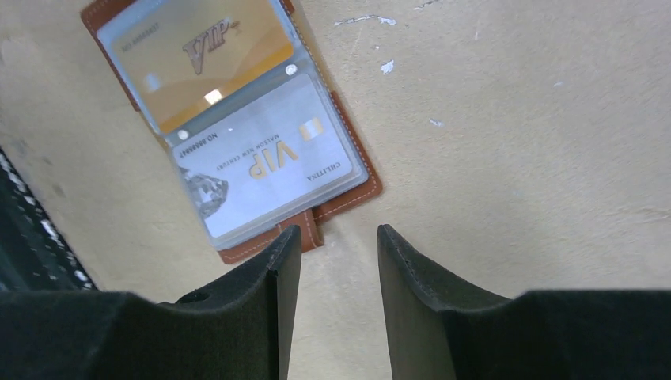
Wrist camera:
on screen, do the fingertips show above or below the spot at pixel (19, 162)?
Below.
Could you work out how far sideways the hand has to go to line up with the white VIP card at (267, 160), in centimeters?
Left 3.7cm.
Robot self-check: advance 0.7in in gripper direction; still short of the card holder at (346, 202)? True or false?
True.
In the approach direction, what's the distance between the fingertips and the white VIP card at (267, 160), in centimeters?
About 4.4cm.
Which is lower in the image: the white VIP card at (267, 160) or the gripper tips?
The gripper tips.
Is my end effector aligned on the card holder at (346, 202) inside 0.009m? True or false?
False.
